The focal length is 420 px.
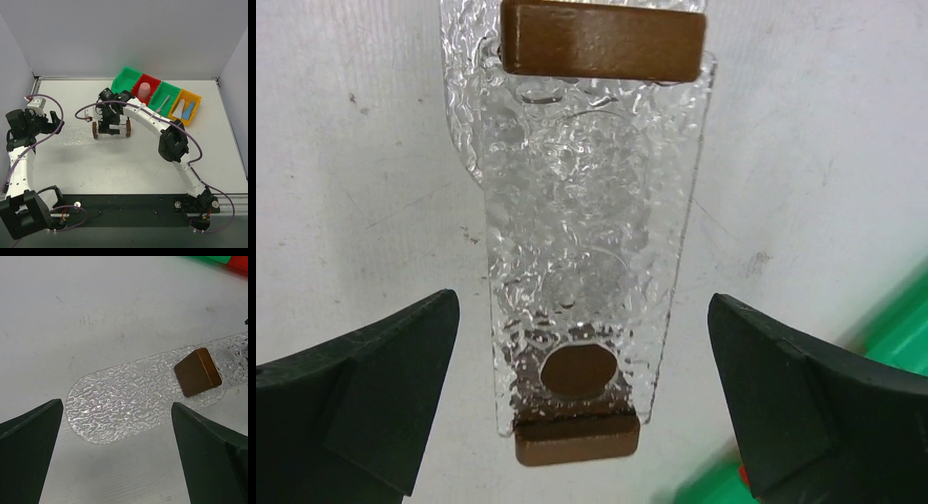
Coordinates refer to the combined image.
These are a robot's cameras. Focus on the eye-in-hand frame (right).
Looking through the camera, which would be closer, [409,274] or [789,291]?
[409,274]

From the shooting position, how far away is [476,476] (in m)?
0.305

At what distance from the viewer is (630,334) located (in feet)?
0.579

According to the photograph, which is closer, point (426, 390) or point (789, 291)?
point (426, 390)

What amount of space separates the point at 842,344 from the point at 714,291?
12.2cm

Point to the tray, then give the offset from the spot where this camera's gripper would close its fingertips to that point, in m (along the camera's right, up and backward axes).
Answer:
(583,210), offset (0.001, 0.033, 0.006)

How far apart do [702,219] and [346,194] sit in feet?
0.614

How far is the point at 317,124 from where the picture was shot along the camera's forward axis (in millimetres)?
184

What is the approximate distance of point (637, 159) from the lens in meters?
0.138

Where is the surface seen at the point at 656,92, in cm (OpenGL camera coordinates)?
(2.1, 4.9, -12.8)

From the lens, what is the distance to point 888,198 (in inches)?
9.88

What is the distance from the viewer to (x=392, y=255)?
0.218m

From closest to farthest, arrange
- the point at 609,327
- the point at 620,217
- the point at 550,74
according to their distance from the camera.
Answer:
the point at 550,74, the point at 620,217, the point at 609,327

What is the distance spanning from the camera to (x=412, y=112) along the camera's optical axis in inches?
7.41

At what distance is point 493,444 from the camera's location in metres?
0.293

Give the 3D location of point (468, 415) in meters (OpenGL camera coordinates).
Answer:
(-0.082, -0.111, -0.276)

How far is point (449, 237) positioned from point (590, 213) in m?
0.105
